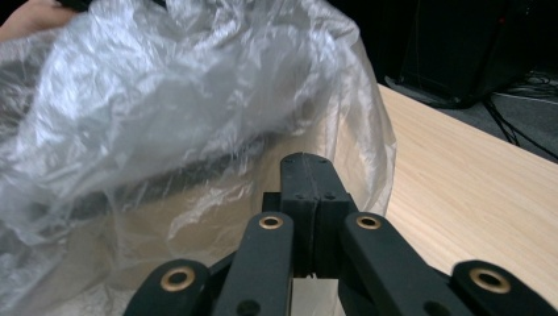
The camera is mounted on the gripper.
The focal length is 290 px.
Pixel 527,90 sits deeper in the scene than pixel 525,252, by one hundred forty-one centimetres.
By my estimate, pixel 456,127 is fifty centimetres from the camera.
The image puts pixel 542,129 at a depth of one hundred forty-five centimetres.
In this image, the depth of pixel 386,231 is roughly seven centimetres.
Of pixel 512,127 and pixel 403,188, the one nearer the lens is pixel 403,188.
